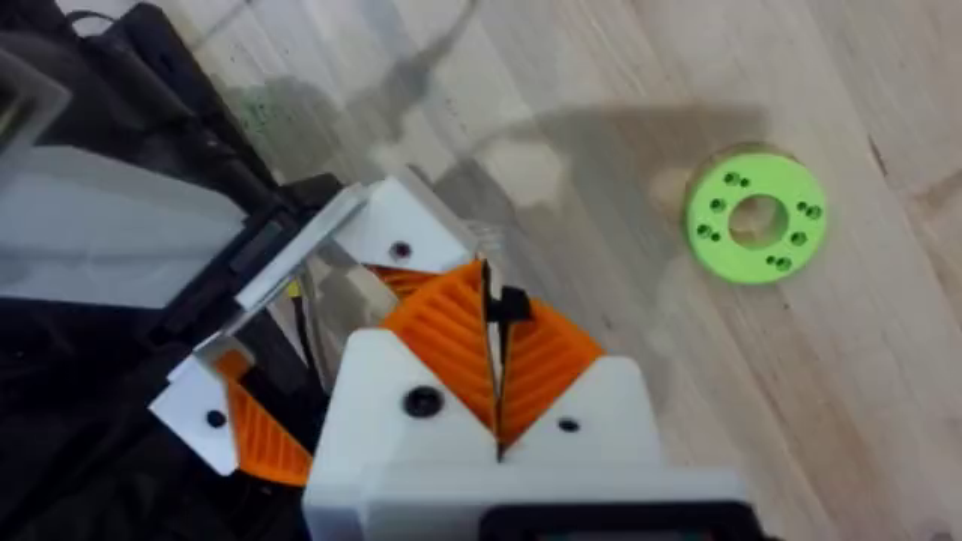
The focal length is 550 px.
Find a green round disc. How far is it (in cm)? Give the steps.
Pixel: (753, 173)
Opposite edges: (686, 217), (825, 217)
Span in the image = 825 − 686 = 139 px
True span ≈ 8.8 cm
Depth = focal length × true span / span in the image = 550 × 8.8 / 139 = 34.8 cm
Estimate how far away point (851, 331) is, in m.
0.392
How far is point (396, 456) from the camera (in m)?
0.118
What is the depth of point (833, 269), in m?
0.383
